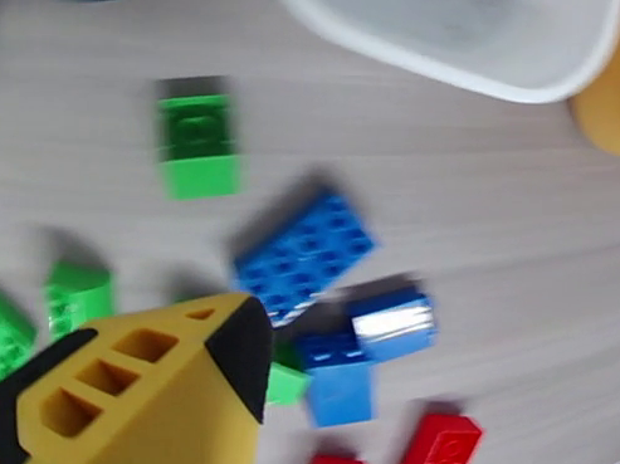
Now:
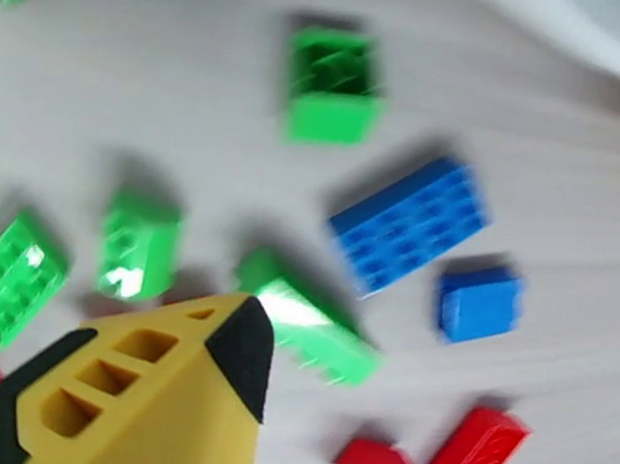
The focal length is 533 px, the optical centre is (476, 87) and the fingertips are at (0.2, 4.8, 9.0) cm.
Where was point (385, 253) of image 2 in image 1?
[281, 288]
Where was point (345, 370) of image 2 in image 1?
[279, 393]
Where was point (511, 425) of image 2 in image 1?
[463, 427]
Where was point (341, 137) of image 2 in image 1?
[218, 190]
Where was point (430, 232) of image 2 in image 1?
[319, 262]
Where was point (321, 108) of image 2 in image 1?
[190, 168]
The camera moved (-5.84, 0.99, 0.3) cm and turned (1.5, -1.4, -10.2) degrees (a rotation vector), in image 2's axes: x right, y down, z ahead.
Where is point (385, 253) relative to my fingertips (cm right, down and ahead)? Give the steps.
Match in image 1: (281, 288)
Lens distortion: too large to triangulate
Estimated depth ~ 20.5 cm
Right of the camera ~ -3.7 cm
Down from the camera ~ 6.7 cm
Offset = (right, down, depth) - fingertips = (-3.7, 6.7, 20.5) - (0.2, 4.8, 9.0) = (-3.9, 1.9, 11.5) cm
Between the fingers? no
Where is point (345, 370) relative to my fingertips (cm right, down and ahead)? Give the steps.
Match in image 1: (279, 393)
Lens distortion: too large to triangulate
Estimated depth ~ 18.7 cm
Right of the camera ~ -5.3 cm
Down from the camera ~ 11.5 cm
Offset = (right, down, depth) - fingertips = (-5.3, 11.5, 18.7) - (0.2, 4.8, 9.0) = (-5.5, 6.7, 9.7) cm
Between the fingers? no
